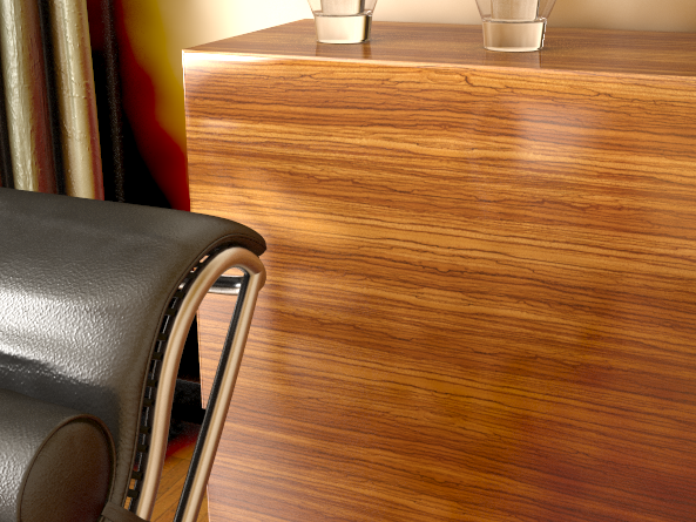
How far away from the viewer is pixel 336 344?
157 centimetres

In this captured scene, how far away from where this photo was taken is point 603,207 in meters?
1.33

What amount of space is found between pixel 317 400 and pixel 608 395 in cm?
45

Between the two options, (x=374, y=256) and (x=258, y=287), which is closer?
(x=258, y=287)

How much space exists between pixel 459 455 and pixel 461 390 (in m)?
0.11

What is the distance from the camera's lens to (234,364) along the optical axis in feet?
3.57

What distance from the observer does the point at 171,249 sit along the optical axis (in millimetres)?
1003

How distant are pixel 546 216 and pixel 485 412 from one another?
31 centimetres

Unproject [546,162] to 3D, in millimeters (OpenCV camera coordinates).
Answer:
(257, -128, 1347)

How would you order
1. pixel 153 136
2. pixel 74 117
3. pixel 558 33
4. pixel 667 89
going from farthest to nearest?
pixel 153 136 > pixel 74 117 > pixel 558 33 > pixel 667 89

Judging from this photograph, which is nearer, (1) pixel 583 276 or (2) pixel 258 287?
(2) pixel 258 287

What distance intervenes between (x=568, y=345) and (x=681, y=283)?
6.9 inches

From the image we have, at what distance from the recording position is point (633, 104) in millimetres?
1279

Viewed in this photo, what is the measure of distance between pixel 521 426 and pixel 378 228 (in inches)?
13.6

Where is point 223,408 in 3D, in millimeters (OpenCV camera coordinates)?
(-129, 152, 1079)

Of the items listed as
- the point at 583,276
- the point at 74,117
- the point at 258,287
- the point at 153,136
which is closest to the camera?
the point at 258,287

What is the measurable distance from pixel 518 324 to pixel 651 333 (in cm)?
18

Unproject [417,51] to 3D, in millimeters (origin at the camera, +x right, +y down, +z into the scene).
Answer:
(99, -300, 1469)

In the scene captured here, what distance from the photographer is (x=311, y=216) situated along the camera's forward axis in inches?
59.7

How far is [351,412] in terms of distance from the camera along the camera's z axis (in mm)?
1596

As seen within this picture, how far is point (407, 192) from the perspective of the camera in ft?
4.73

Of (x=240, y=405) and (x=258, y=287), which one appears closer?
(x=258, y=287)

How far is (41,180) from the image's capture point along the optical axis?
6.19ft
